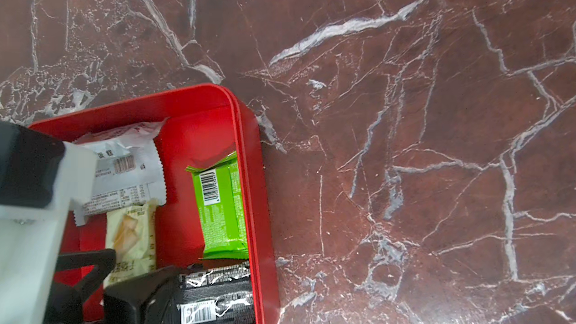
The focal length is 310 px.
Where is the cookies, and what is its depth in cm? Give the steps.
Pixel: (220, 208)
Endpoints: (212, 166), (223, 257)
Size in pixels = √((223 - 212)² + (257 - 166)²) = 92 px
Physical size ≈ 7.0 cm
Distance from the camera = focal length × physical size / size in pixels = 310 × 7.0 / 92 = 23.6 cm
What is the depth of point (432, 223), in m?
0.233
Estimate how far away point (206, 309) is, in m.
0.239
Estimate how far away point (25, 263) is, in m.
0.140
